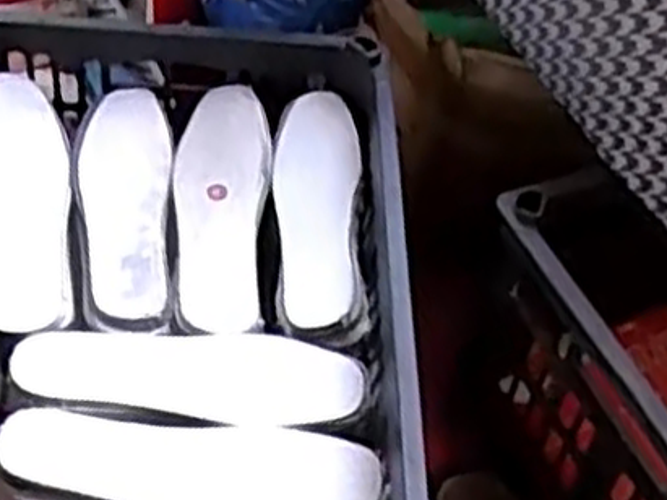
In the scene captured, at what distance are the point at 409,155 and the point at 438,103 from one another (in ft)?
0.203

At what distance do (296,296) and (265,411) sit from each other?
0.093 m

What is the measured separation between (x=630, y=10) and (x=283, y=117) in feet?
0.936

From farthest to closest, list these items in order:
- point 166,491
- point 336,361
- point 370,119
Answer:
point 370,119 → point 336,361 → point 166,491

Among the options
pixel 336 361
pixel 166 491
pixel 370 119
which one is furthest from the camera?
pixel 370 119

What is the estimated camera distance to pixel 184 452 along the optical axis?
70.0 centimetres

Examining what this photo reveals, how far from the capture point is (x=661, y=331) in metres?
0.964

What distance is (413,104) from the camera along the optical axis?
95.3cm

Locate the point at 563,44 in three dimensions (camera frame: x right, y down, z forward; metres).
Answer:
(0.165, -0.147, 0.810)

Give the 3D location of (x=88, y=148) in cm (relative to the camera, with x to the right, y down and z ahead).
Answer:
(-18.4, -7.6, 84.4)

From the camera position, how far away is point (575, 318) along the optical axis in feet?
2.512

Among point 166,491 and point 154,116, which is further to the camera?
point 154,116

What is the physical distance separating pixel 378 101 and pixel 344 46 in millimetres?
56

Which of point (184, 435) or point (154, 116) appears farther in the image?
point (154, 116)

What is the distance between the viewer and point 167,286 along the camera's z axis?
0.785m

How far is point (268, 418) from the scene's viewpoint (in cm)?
72.1

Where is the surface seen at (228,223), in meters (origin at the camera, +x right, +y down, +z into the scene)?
(-0.078, -0.020, 0.836)

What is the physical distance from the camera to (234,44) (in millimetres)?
888

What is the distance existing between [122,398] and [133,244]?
0.132 meters

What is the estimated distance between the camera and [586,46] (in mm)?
788

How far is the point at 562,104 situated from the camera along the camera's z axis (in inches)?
33.60

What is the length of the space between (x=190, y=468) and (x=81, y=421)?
78 mm

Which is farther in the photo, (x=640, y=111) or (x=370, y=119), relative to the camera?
(x=370, y=119)
